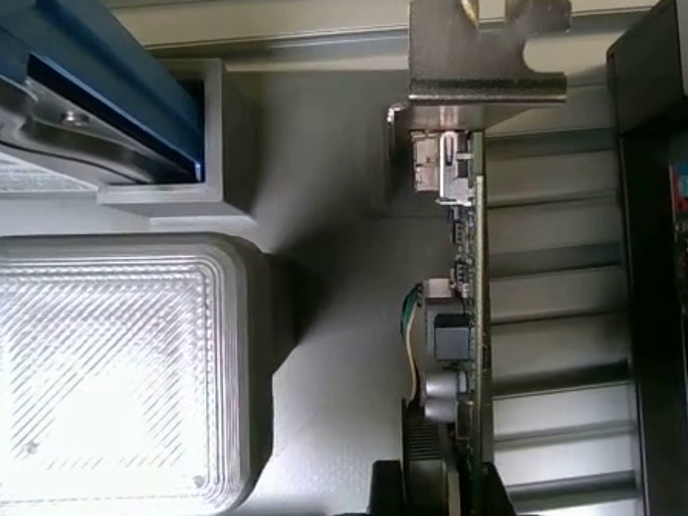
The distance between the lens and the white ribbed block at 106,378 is 5.8 centimeters.
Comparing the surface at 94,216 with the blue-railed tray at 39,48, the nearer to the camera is the blue-railed tray at 39,48.
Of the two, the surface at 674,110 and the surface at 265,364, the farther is the surface at 674,110.
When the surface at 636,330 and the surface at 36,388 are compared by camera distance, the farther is the surface at 636,330.
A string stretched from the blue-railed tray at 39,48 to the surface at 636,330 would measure 17.9 centimeters.
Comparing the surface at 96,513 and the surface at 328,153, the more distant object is the surface at 328,153.
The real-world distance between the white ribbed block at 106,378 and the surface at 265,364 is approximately 1.6 centimeters.
